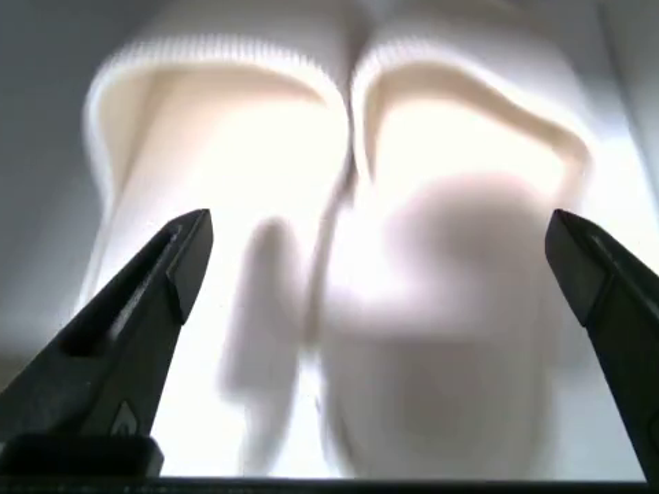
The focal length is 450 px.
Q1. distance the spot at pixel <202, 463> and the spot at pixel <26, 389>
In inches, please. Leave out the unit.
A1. 2.5

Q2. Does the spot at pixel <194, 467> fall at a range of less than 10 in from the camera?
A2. yes

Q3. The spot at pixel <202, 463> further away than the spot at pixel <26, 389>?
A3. yes

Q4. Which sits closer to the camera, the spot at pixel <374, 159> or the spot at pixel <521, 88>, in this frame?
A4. spot at pixel <521, 88>

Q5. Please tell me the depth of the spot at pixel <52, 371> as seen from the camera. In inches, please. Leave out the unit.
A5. 2.9

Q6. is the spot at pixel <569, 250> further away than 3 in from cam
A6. yes

